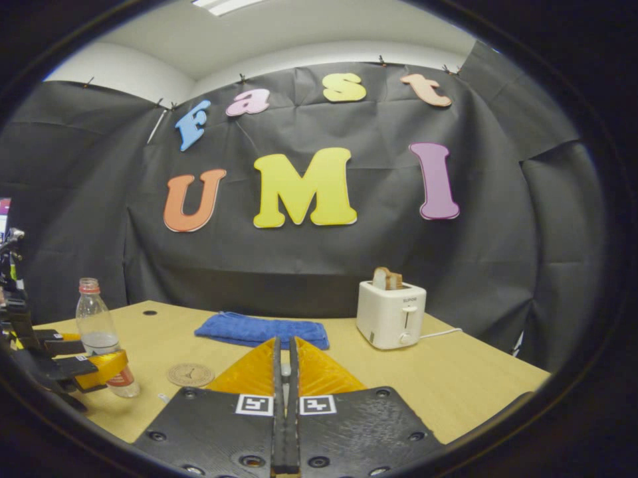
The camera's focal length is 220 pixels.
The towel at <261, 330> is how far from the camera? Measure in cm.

51.1

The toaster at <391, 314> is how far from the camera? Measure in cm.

41.9

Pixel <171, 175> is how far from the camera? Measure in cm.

85.2

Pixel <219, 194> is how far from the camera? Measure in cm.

77.1

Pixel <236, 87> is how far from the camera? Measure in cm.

91.1

